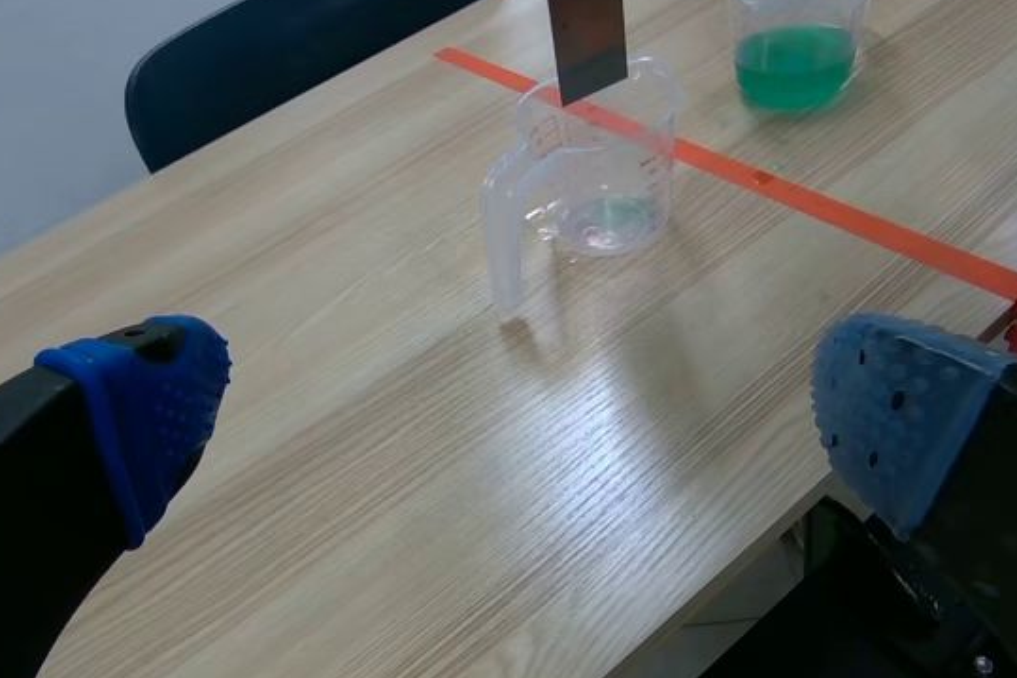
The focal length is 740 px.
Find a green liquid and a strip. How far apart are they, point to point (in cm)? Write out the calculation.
Green liquid: at (793, 68), depth ≈ 48.3 cm
Strip: at (999, 280), depth ≈ 36.0 cm
Difference across the image ≈ 15.2 cm
Depth difference = 48.3 − 36.0 = 12.3 cm
Total distance = √(difference across the image² + depth difference²) = √(15.2² + 12.3²) = 19.6 cm
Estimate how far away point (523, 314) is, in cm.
43.0
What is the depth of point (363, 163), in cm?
59.9
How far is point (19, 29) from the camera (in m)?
0.96
